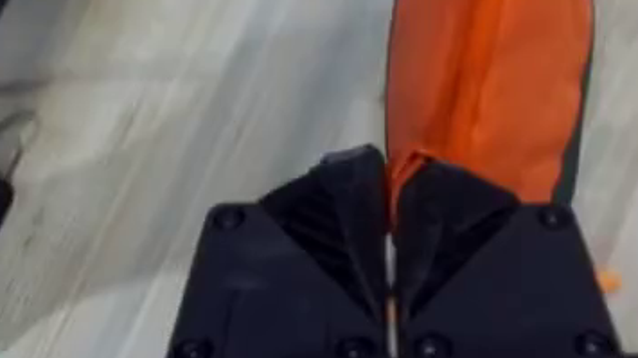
Hey, which is nearer the camera, pixel (x=257, y=63) or pixel (x=628, y=132)?

pixel (x=628, y=132)

From where this photo was taken, how far away is pixel (x=606, y=13) (cm)? Digits only.

28

how far away is pixel (x=223, y=96) from the camera in this shot
Give it in cm. Digits only.

34

How far back from the lens is pixel (x=150, y=294) (cm)? Digits only.

34

If you measured straight from pixel (x=257, y=63) to pixel (x=150, y=294) with a ruler, what would you get (cm)? Digits only.

13

Can you tell how far pixel (x=162, y=328) is from the camera (cm)? Digits only.

33

